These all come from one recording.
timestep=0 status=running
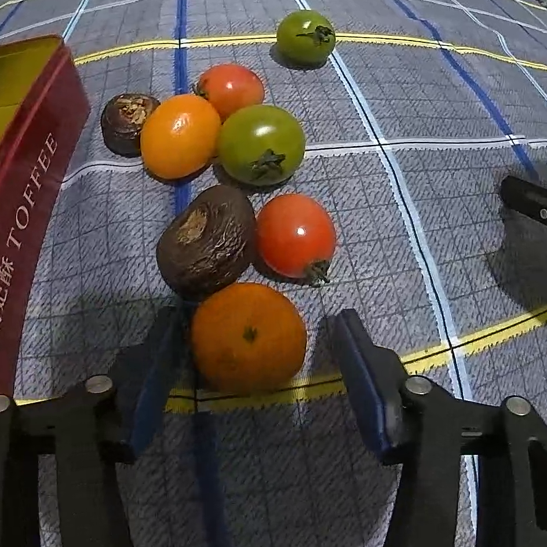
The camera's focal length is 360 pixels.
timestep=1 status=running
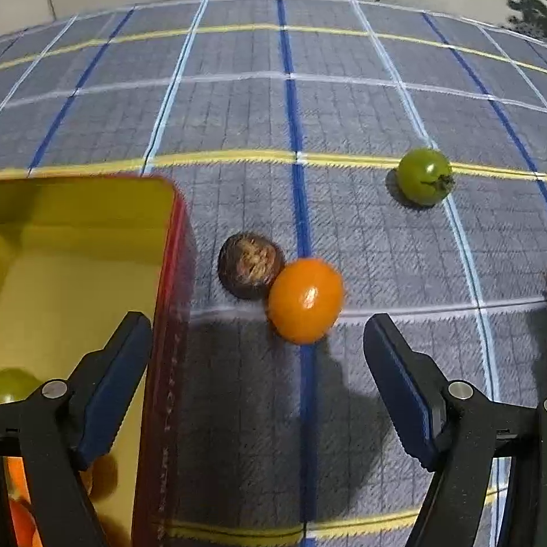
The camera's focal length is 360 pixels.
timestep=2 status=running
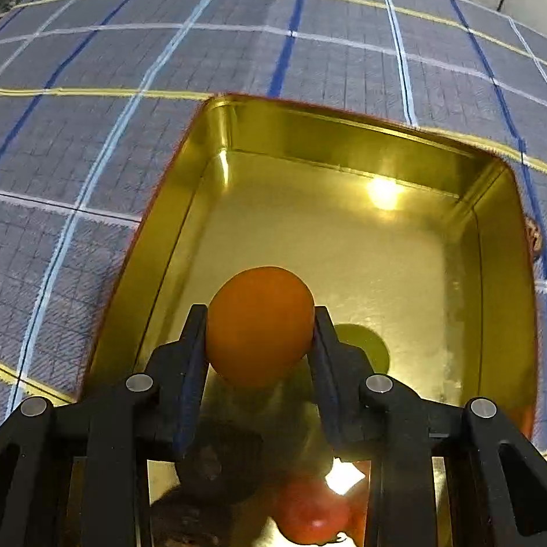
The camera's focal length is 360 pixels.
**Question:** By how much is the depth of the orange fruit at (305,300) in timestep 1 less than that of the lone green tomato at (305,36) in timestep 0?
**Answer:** 0.039 metres.

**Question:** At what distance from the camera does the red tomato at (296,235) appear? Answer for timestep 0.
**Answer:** 0.122 metres.

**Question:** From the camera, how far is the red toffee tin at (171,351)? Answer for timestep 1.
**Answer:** 0.139 metres.

